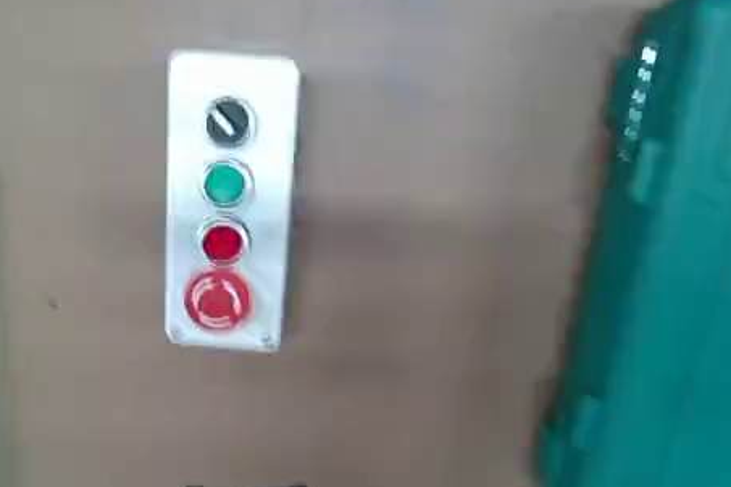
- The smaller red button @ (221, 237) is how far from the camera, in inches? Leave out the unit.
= 14.1
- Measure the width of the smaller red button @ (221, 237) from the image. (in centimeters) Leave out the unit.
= 2.4
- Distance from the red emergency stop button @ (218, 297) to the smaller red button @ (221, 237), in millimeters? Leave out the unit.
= 35
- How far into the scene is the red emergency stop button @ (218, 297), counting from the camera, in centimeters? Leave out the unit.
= 36.8
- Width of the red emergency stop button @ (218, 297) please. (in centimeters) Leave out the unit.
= 3.9
